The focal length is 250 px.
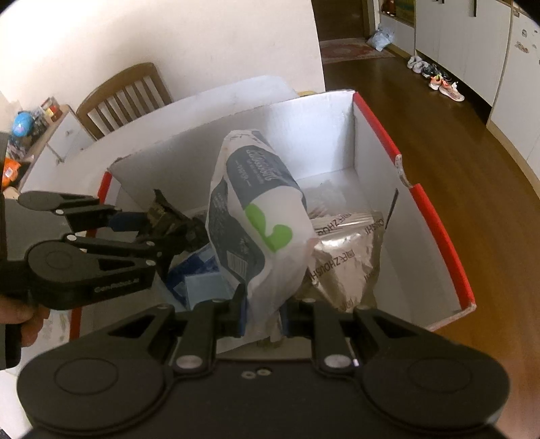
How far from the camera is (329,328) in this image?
73 mm

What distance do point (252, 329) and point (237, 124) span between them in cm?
17.6

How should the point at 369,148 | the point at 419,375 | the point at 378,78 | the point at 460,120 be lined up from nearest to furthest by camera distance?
the point at 419,375 < the point at 369,148 < the point at 460,120 < the point at 378,78

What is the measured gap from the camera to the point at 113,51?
702mm

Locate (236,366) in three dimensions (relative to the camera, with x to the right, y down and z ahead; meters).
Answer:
(-0.008, 0.033, 0.056)

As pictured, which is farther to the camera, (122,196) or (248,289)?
(122,196)

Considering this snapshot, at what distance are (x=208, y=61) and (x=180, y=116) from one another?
0.683m

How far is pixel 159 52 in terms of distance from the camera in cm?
77.9

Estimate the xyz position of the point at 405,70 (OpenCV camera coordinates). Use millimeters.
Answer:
(1140, -1343, 1516)

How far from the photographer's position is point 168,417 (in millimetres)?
37

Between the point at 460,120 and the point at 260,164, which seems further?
the point at 460,120

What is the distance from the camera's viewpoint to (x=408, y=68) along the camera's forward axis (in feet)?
5.010

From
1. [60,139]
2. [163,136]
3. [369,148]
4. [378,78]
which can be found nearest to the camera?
[369,148]

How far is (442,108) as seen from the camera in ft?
4.043

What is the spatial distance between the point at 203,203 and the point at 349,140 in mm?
182

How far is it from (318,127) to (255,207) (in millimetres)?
163

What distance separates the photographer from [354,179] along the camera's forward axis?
0.269 m

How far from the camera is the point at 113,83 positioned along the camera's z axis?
0.784m

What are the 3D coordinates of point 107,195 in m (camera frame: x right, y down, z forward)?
(-0.162, -0.039, 0.216)

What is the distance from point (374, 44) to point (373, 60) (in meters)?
0.340

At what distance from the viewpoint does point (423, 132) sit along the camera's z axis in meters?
1.171

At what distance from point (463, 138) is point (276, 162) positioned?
1618 mm

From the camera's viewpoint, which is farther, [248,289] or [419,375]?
[248,289]
